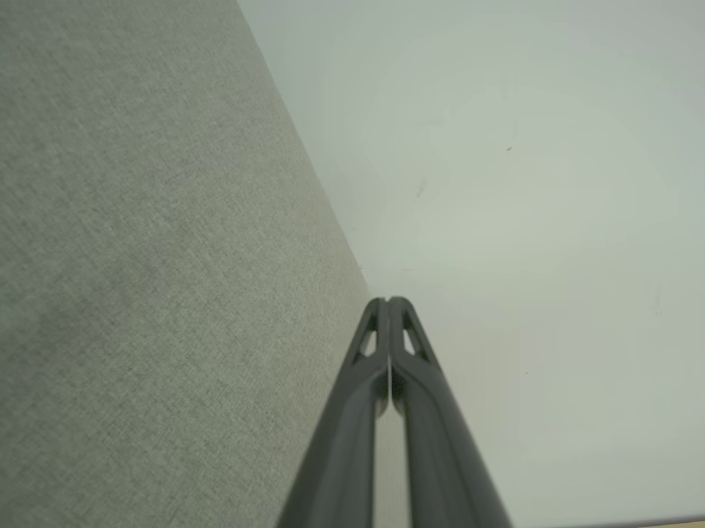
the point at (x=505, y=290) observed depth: 74 centimeters.
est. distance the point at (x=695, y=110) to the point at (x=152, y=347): 74 centimeters.
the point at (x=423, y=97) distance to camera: 57 centimeters.
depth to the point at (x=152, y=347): 14 centimeters.
